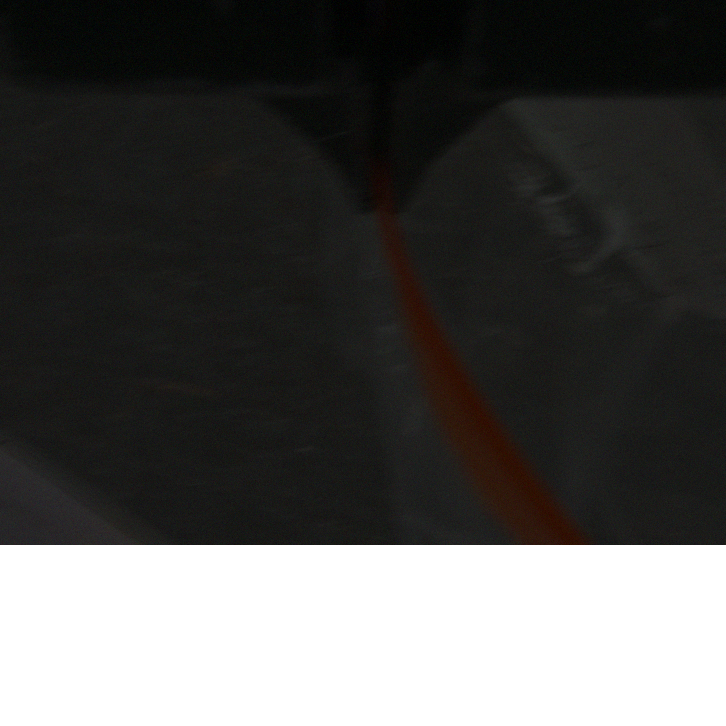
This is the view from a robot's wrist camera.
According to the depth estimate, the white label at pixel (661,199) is 28.5 cm from the camera.
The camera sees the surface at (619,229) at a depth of 29.4 cm.
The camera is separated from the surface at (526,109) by 30.2 cm.
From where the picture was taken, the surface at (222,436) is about 44.7 cm away.
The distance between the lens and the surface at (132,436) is 49.5 cm.
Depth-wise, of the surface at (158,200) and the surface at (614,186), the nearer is the surface at (614,186).
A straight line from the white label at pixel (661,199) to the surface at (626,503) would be 16.6 cm long.
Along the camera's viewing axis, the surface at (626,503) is 31.9 cm out.
